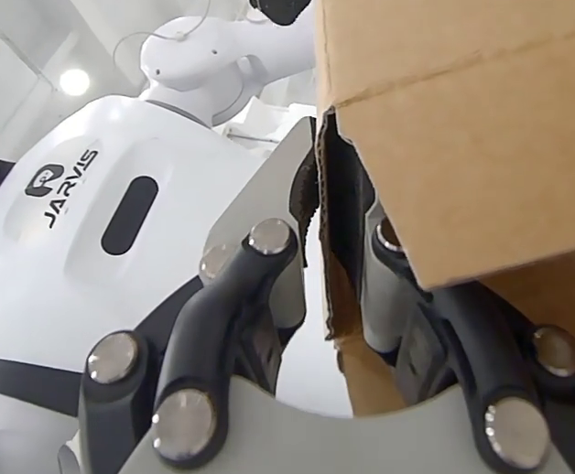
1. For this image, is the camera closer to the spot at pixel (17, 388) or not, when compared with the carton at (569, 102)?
No
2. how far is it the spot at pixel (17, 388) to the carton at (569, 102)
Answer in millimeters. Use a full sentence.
The estimated distance from the carton at (569, 102) to the spot at pixel (17, 388) is 438 mm.
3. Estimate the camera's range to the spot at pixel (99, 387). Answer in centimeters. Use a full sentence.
The spot at pixel (99, 387) has a depth from the camera of 7.8 cm.
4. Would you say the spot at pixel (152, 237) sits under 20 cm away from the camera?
No
